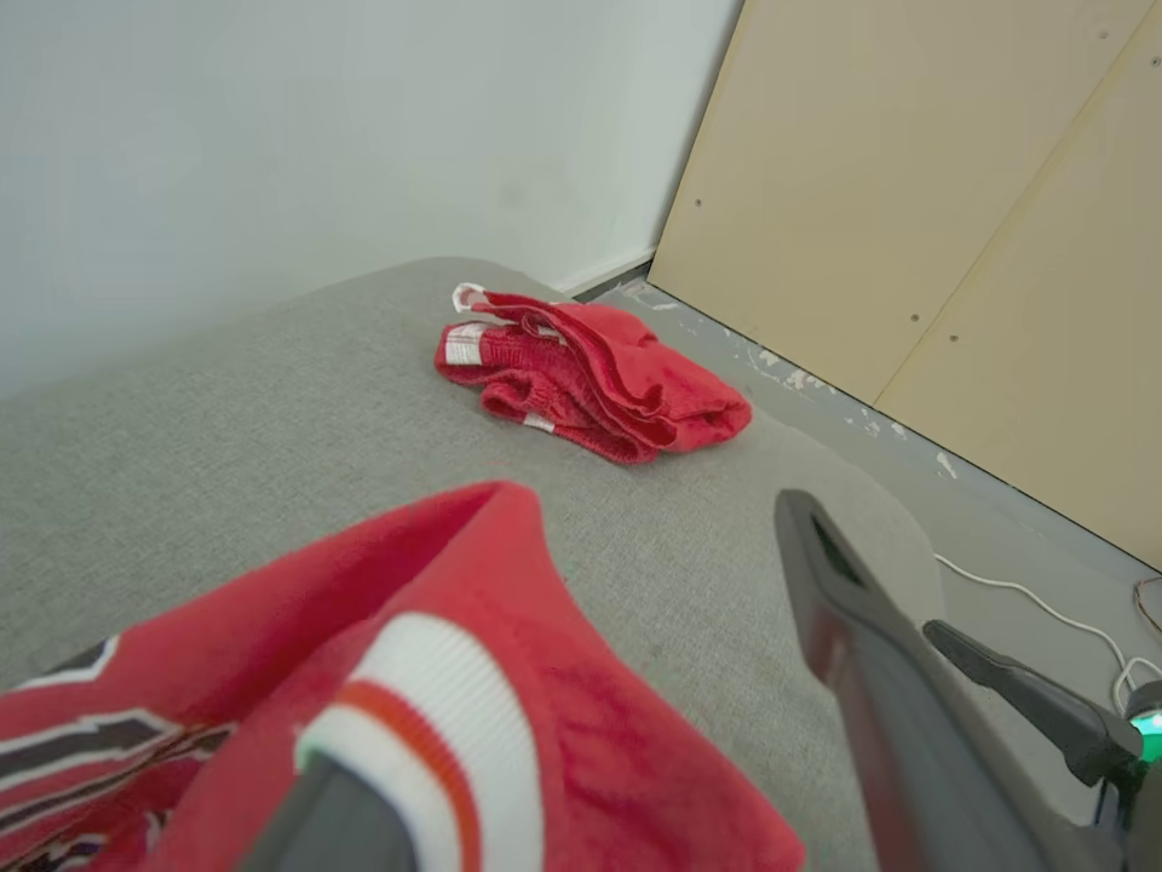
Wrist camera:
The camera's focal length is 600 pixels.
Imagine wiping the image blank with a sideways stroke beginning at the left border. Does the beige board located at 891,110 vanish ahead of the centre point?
no

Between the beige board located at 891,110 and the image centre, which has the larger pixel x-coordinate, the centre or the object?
the object

